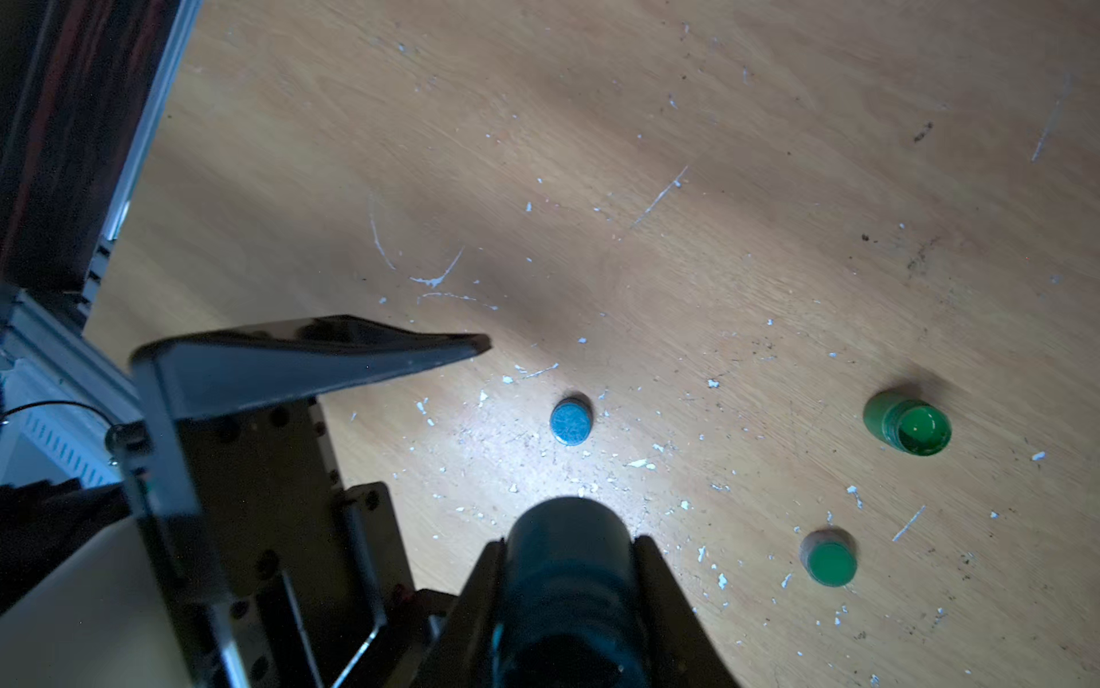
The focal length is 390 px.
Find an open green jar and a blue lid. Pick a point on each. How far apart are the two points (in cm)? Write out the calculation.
Open green jar: pixel (907, 425), depth ≈ 24.3 cm
Blue lid: pixel (570, 422), depth ≈ 30.0 cm
Offset in the image plane ≈ 21.0 cm
Depth offset = 30.0 - 24.3 = 5.7 cm
Total distance = √(offset in the image plane² + depth offset²) = √(21.0² + 5.7²) = 21.8 cm
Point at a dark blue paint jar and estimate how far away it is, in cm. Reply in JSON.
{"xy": [569, 572], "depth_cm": 7.2}
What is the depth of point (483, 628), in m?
0.07
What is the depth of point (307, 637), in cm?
12.4
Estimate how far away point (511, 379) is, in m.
0.32
